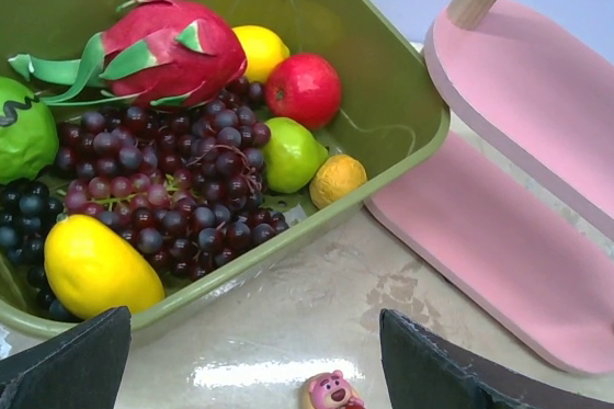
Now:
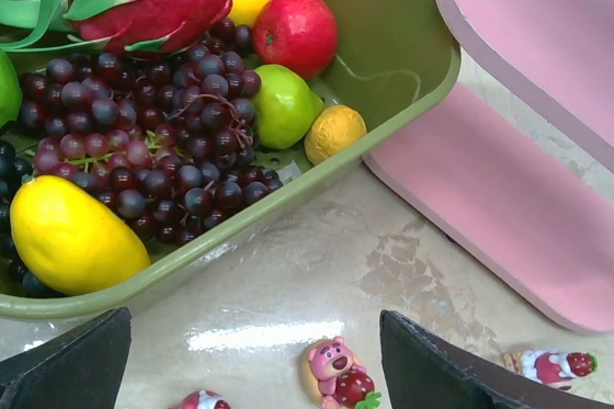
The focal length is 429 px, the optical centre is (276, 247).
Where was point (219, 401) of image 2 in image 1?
out of view
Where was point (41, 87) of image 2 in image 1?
[75, 135]
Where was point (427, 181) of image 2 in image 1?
[424, 225]
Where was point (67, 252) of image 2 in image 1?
[92, 283]
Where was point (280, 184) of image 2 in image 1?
[286, 226]
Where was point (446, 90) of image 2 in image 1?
[438, 144]
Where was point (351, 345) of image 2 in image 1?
[349, 379]
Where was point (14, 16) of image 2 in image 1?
[57, 75]
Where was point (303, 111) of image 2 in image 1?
[308, 159]
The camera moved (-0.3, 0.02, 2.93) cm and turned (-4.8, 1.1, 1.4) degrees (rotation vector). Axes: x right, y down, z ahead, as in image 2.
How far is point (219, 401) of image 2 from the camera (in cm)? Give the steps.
In image 1: out of view, so can't triangulate
Depth by eye ≈ 29.6 cm
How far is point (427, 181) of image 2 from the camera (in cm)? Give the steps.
In image 1: (424, 225)
Lens distortion: small
With the camera's turn undone = (424, 225) rotated by (4.8, -1.1, -1.4) degrees = (415, 185)
Shift in x = 415 − 427 = -12 px
Pixels from centre = 415 − 276 = 139 px
Depth = (focal length × move right − pixels from centre × move ahead) ÷ shift = (429 × (-0.3) − 139 × 2.93) ÷ (-12) = (-128.7 − 407.27) ÷ (-12) = -535.97 ÷ (-12) = 44.7 cm
